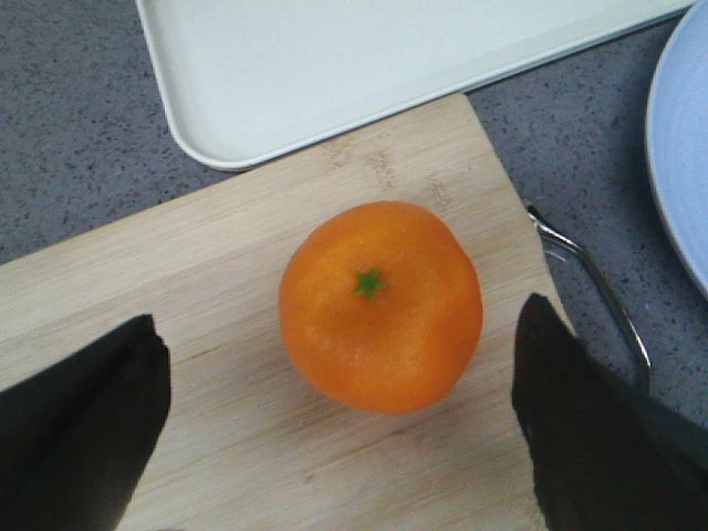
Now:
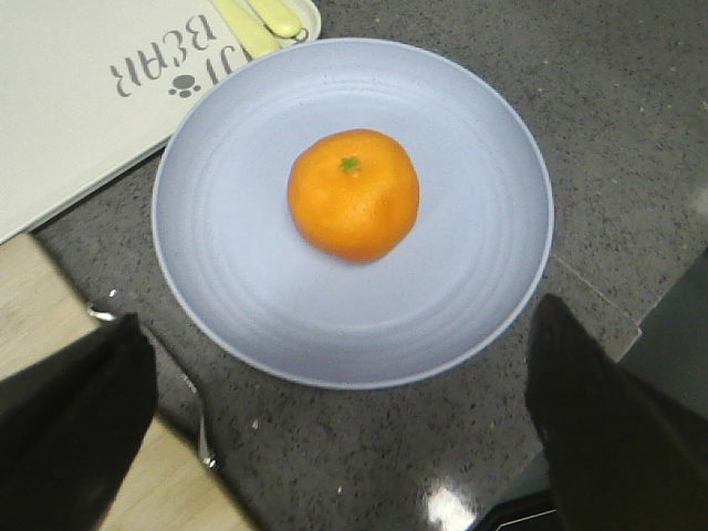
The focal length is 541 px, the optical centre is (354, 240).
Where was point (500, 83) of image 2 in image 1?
out of view
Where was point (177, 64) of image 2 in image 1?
out of view
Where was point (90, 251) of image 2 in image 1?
[517, 137]
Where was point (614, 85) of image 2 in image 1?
out of view
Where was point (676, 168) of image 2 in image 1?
out of view
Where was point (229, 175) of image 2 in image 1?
out of view
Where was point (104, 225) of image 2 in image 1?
[538, 109]
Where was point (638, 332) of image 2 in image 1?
out of view
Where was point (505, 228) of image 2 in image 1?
out of view
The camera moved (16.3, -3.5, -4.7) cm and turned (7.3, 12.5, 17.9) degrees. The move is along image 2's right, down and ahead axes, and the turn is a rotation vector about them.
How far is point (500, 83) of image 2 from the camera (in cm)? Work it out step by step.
Match in image 1: out of view, so can't triangulate
Depth ~ 38.0 cm
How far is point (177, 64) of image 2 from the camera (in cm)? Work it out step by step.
Match in image 1: out of view, so can't triangulate
Depth ~ 37.8 cm
